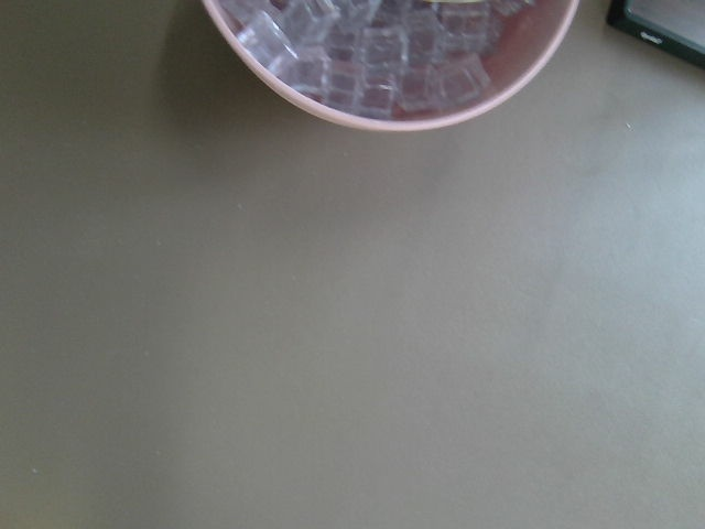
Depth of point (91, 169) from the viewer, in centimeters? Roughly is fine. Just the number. 30
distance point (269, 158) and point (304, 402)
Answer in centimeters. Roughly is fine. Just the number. 16
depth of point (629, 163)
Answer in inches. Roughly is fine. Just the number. 15
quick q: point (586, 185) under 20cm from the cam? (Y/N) N.
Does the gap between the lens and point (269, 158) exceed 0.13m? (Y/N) Y.
